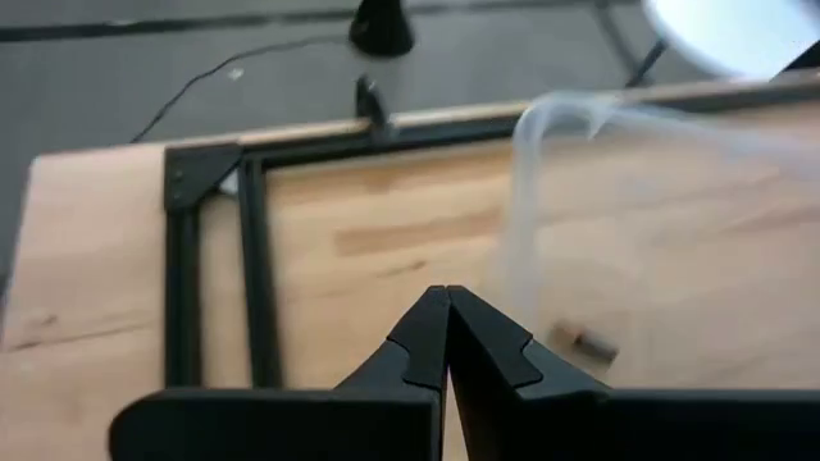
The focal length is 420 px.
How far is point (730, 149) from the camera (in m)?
0.440
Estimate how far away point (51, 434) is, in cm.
26.9
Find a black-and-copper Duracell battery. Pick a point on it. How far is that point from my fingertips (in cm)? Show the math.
Where the fingertips would meet: at (451, 306), depth ≈ 11.0 cm
Black-and-copper Duracell battery: at (591, 345), depth ≈ 33.2 cm
Forward = object depth − fingertip depth = 33.2 − 11.0 = 22.2 cm
Right of the fingertips ≈ 13.3 cm
Down from the fingertips ≈ 7.0 cm
Straight-line distance = √(forward² + right² + down²) = √(22.2² + 13.3² + 7.0²) = 26.8 cm
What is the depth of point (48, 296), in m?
0.308
